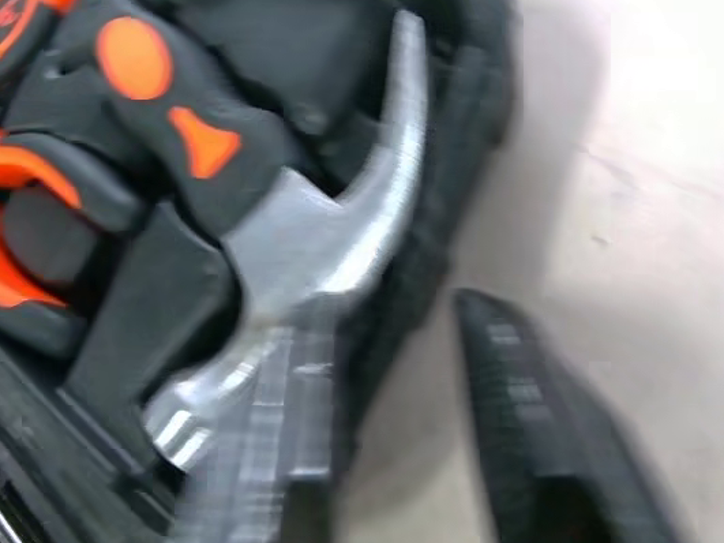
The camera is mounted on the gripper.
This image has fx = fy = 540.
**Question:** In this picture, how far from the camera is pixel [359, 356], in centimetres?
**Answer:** Around 9.6 cm.

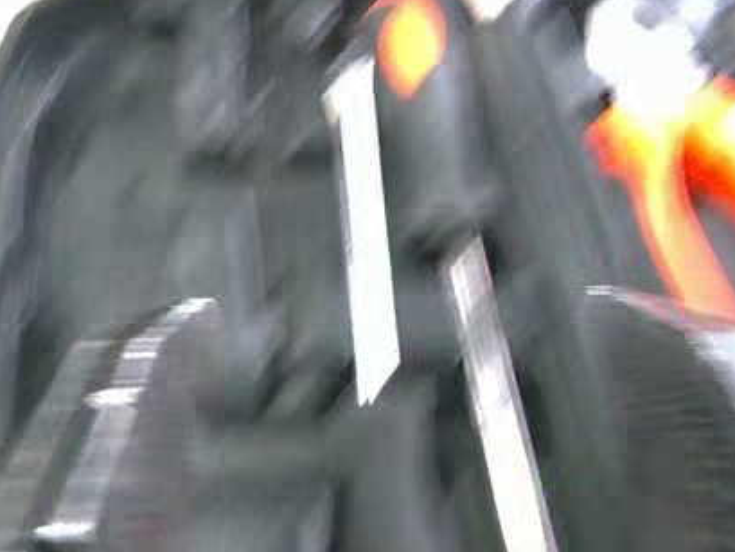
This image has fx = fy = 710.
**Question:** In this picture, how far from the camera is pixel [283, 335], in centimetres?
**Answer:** Around 15.5 cm.

